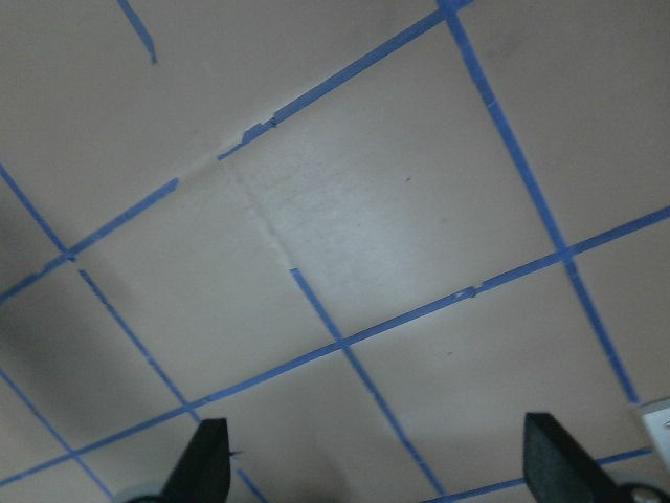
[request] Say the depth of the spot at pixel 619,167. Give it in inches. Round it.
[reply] ~16 in
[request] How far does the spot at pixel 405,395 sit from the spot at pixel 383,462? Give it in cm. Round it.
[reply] ~11 cm
